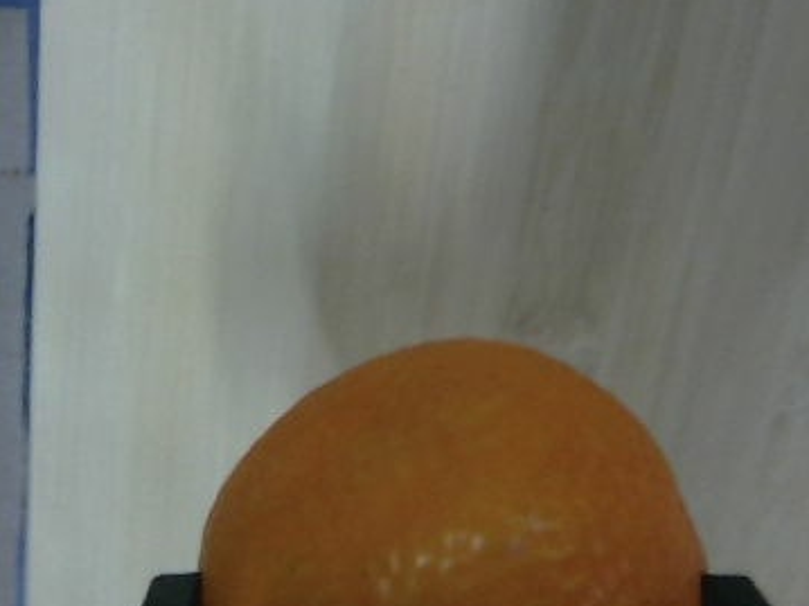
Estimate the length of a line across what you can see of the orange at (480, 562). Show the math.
Physical size: about 7.0 cm
Opposite edges: (201, 562), (704, 562)
Size in pixels = 704 - 201 = 503 px
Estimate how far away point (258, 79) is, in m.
0.185
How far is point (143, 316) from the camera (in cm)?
20.0
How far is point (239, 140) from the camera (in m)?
0.188
